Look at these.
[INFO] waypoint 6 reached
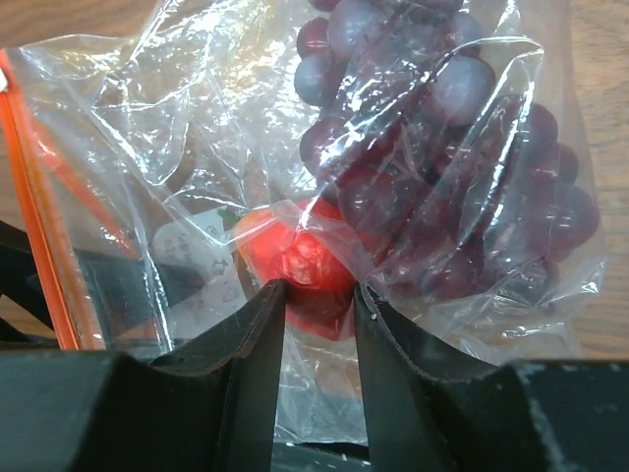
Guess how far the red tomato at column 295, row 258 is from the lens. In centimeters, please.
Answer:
14.1 centimetres
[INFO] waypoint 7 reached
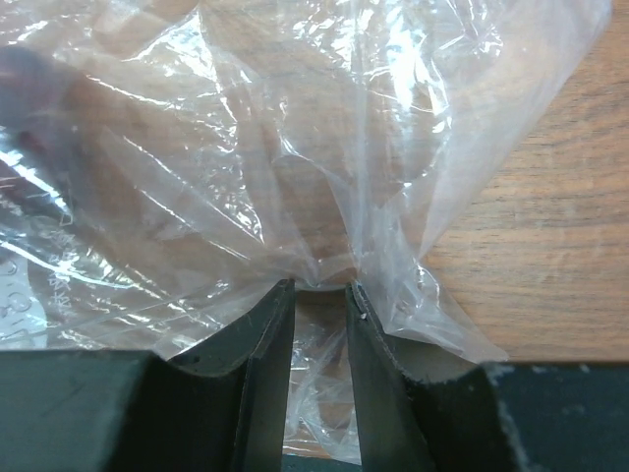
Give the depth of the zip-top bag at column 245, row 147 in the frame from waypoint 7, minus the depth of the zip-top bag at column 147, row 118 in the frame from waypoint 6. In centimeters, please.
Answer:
-6.3 centimetres
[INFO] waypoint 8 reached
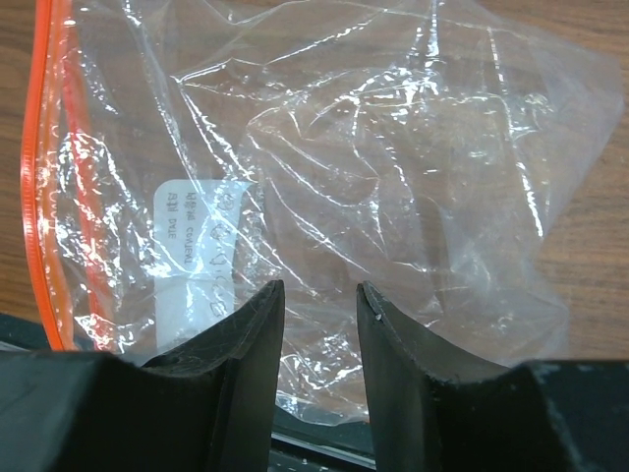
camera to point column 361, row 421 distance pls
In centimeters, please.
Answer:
24.5 centimetres
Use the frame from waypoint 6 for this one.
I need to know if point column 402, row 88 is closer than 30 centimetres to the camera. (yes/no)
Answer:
yes
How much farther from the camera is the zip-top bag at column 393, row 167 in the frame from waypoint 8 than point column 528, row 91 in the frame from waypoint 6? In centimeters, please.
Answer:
6.9 centimetres
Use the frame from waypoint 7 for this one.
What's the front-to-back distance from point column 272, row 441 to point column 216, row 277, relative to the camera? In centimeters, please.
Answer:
6.1 centimetres
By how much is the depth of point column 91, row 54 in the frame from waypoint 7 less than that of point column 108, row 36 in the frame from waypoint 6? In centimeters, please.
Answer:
7.0 centimetres
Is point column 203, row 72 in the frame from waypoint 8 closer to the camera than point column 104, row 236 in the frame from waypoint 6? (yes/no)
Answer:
no
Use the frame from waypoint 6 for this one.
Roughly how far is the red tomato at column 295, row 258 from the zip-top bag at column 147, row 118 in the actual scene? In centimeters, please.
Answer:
12.7 centimetres
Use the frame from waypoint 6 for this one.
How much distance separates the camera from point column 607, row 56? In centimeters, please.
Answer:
14.7 centimetres
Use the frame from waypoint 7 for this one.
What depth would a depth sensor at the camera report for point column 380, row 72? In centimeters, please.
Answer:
13.1 centimetres
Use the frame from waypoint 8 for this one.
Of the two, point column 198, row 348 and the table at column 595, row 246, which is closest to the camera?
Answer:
point column 198, row 348
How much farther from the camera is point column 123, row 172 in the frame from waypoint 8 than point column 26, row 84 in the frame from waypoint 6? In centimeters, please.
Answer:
5.3 centimetres
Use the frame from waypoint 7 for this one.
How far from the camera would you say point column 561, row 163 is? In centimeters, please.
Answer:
13.2 centimetres
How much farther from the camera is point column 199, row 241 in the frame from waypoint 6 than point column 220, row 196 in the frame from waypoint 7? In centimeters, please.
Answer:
6.1 centimetres
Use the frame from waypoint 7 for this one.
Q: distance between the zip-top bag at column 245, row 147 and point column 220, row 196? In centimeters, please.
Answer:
2.1 centimetres
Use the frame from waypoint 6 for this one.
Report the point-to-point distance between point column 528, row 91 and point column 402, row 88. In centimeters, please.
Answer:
5.2 centimetres
